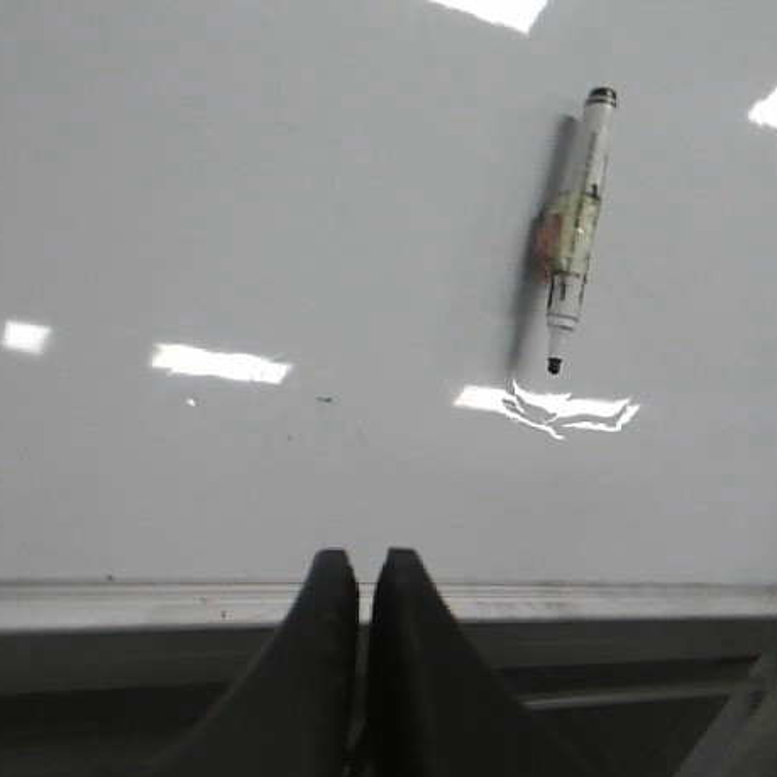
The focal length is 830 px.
[INFO] fingers to the marker at (566, 229) forward along the approach axis: 10.8 inches
[INFO] the marker at (566, 229) side relative to gripper (left/right): Right
